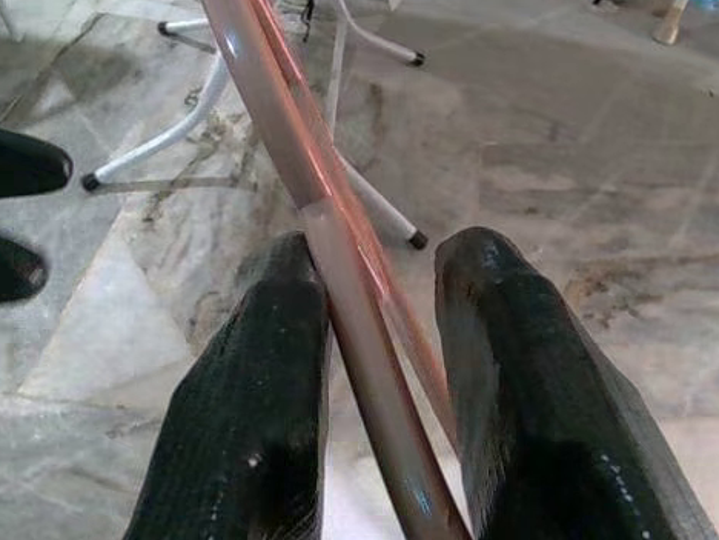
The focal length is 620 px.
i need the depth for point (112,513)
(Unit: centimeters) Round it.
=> 81 cm
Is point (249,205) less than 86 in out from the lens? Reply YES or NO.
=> YES
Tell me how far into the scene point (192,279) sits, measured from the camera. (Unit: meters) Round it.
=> 1.02 m
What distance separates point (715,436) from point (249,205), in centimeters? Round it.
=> 85 cm
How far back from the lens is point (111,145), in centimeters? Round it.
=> 117 cm
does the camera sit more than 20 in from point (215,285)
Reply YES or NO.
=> YES
